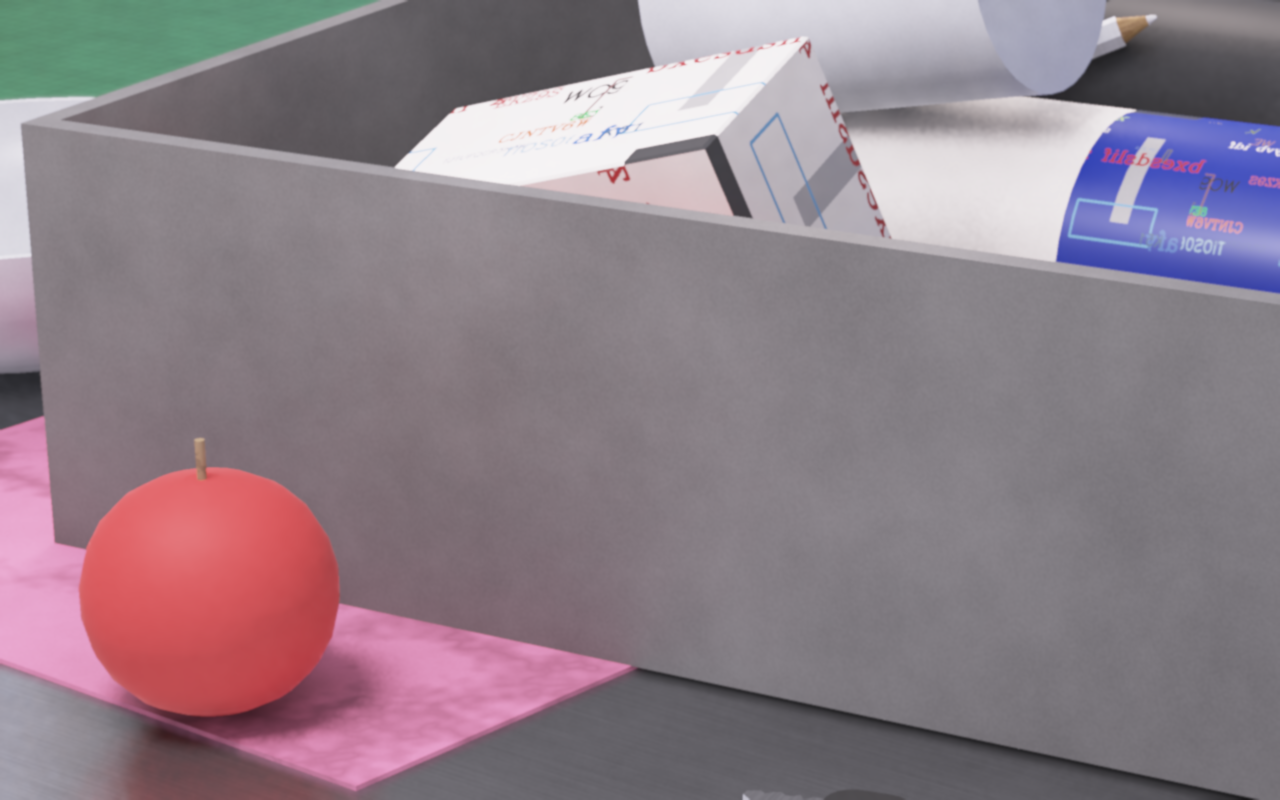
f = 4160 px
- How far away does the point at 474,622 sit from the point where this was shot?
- 107.7 centimeters
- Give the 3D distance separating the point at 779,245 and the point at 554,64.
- 33.6 centimeters
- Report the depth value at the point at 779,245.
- 99.1 centimeters
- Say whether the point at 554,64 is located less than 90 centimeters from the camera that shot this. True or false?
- False
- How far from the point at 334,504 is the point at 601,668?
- 9.1 centimeters
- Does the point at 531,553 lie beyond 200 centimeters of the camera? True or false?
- False
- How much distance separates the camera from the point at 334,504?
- 109.2 centimeters
